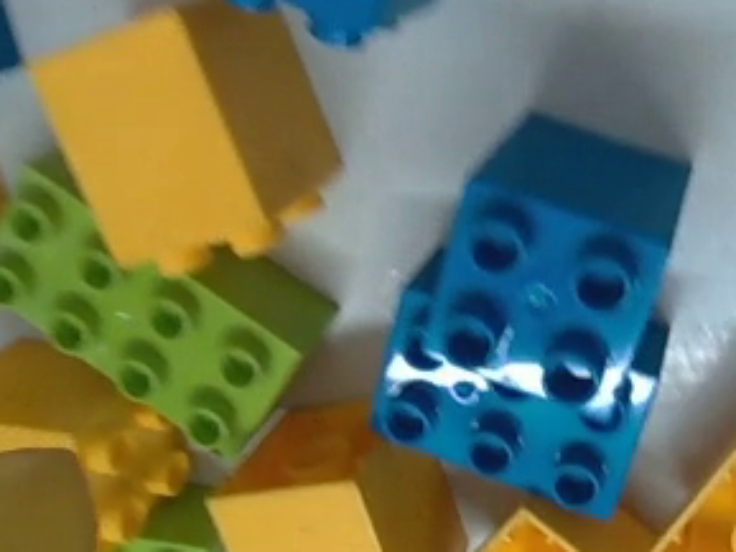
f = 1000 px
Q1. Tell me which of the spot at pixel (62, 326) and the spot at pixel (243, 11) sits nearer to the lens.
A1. The closer one is the spot at pixel (243, 11).

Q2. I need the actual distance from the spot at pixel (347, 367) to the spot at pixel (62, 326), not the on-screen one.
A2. Close to 55mm.

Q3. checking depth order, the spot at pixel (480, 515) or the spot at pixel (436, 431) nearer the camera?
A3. The spot at pixel (436, 431) is nearer the lens.

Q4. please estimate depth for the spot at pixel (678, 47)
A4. Close to 162mm.

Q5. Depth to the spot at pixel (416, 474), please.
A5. About 204mm.

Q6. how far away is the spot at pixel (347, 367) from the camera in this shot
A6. About 213mm.

